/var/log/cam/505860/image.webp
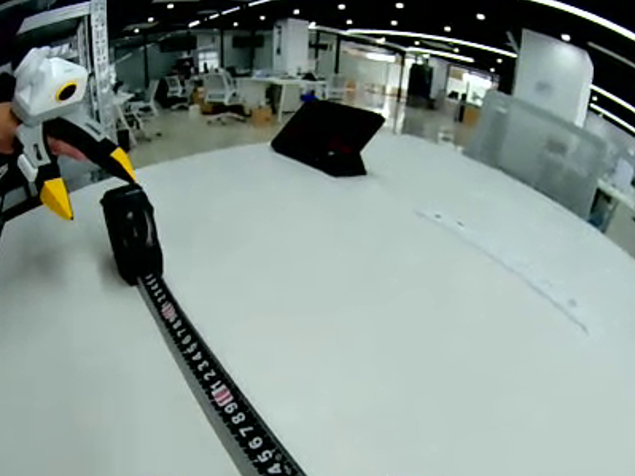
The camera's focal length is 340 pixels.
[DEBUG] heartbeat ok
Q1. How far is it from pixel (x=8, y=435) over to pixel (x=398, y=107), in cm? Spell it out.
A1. five hundred eighty-seven centimetres

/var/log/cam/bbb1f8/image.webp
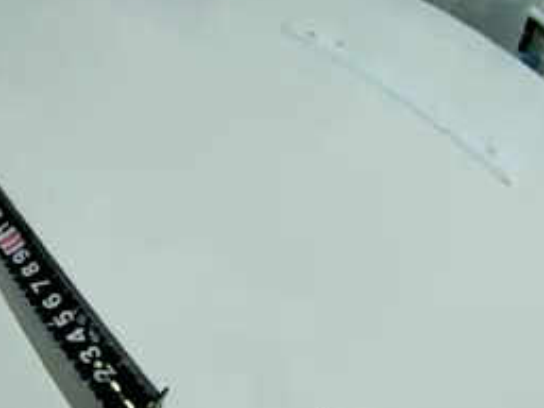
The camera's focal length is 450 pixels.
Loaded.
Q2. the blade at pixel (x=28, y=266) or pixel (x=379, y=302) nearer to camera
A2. the blade at pixel (x=28, y=266)

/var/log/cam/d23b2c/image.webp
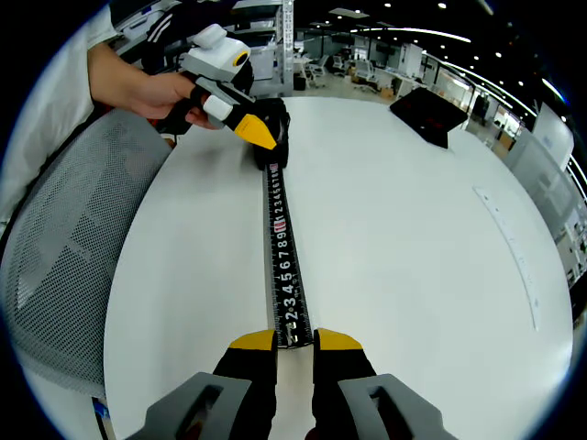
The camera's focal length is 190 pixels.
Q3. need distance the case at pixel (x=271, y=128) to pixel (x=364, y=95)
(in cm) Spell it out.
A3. four hundred one centimetres

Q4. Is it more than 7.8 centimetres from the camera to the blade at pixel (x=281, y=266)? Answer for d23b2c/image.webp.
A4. yes

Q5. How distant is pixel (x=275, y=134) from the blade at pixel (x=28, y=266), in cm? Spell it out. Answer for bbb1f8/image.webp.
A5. nineteen centimetres

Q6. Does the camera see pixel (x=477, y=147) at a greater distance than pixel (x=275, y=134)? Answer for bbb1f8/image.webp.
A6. yes

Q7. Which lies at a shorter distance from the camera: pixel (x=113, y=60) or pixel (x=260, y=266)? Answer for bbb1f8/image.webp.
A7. pixel (x=260, y=266)

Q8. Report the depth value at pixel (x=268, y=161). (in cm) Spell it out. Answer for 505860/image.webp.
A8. sixty-two centimetres

